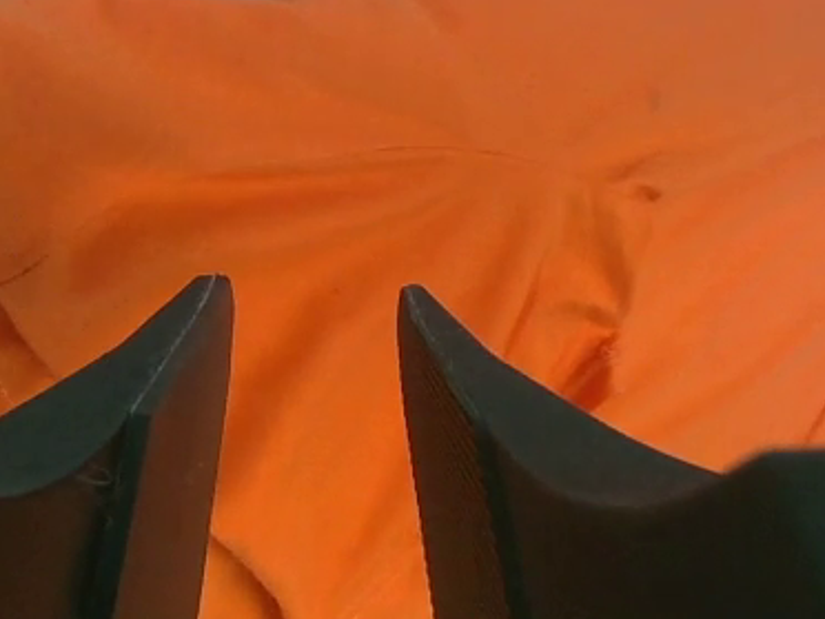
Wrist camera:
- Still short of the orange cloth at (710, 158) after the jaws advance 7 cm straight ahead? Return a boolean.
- True
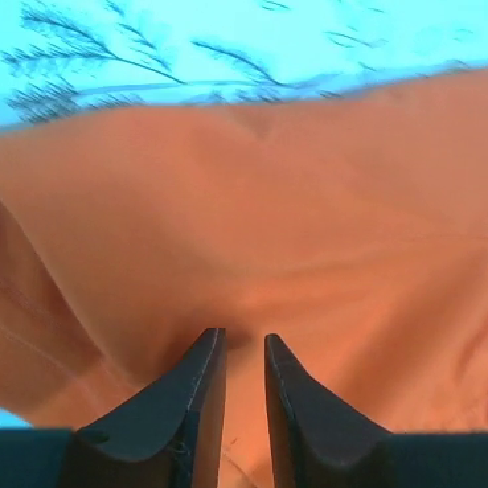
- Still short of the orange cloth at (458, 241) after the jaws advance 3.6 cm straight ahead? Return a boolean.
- True
